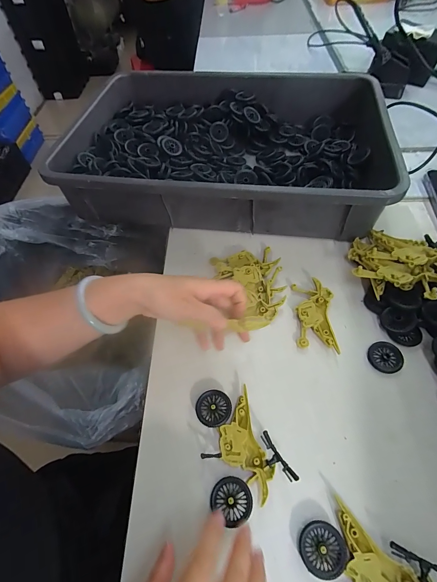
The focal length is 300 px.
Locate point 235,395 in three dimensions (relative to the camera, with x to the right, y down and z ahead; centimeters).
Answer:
(1.9, 11.6, 32.9)

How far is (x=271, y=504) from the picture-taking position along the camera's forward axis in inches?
11.23

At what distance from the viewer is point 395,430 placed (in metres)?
0.305

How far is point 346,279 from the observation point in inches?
16.34

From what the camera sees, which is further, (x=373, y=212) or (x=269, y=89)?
(x=269, y=89)

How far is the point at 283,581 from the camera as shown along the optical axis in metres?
0.249

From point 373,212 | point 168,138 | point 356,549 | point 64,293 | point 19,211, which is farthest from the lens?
point 19,211

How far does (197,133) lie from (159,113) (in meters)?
0.097

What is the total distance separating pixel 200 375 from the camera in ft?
1.140

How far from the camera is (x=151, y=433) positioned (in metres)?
0.314

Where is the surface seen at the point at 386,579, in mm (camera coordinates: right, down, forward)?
(136, 234, 240)

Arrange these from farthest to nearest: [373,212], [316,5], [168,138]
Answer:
1. [316,5]
2. [168,138]
3. [373,212]

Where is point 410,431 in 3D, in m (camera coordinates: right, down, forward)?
(0.197, 0.144, 0.303)

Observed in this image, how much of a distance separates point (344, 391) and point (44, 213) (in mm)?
698

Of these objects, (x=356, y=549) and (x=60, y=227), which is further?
(x=60, y=227)

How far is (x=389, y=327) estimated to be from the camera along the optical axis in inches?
14.10

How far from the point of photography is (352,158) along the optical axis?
49.6 cm

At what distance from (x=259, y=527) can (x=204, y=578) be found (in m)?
0.089

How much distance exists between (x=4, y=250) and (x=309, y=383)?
64.3 centimetres

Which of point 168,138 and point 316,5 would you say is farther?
point 316,5

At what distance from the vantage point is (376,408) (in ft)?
1.042

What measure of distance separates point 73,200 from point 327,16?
3.779 ft

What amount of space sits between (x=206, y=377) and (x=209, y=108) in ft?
1.644
